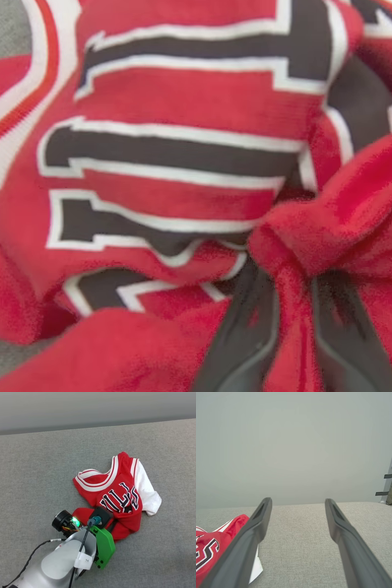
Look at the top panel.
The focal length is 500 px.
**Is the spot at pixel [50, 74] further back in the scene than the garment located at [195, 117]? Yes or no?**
yes

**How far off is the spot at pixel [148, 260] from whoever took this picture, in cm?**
It's roughly 10.3 cm from the lens.

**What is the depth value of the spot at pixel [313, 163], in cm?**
9.3 cm from the camera.

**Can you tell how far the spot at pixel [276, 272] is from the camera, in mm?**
About 93 mm from the camera.

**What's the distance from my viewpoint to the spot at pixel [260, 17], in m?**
Around 0.090 m.

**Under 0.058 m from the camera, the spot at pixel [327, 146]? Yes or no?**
no

